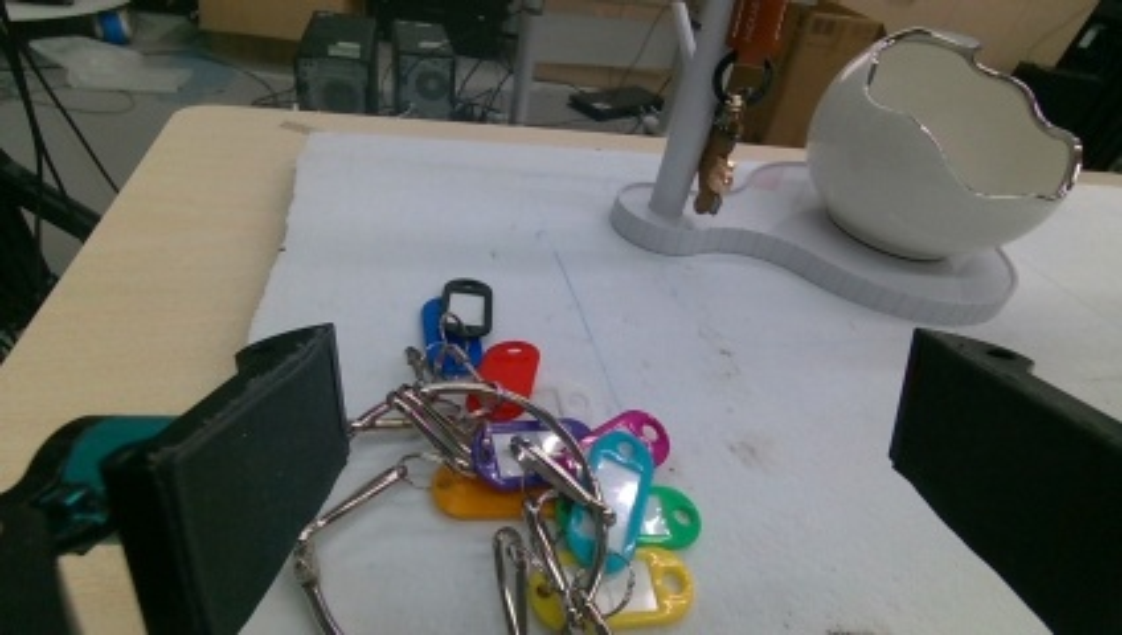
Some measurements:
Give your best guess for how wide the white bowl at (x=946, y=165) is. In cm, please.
12.3
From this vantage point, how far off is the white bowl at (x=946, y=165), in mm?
277
